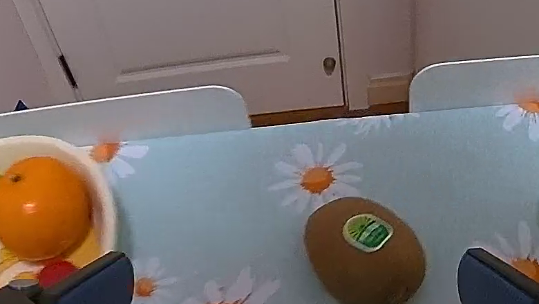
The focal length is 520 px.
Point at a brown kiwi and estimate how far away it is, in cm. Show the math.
Pixel: (367, 282)
Endpoints: (319, 278), (410, 228)
Span in pixels = √((410 − 319)² + (278 − 228)²) = 104 px
Actual span ≈ 4.8 cm
Distance from the camera = focal length × actual span / span in pixels = 520 × 4.8 / 104 = 24.0 cm
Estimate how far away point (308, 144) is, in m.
0.32
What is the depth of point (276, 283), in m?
0.26
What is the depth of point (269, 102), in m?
1.48
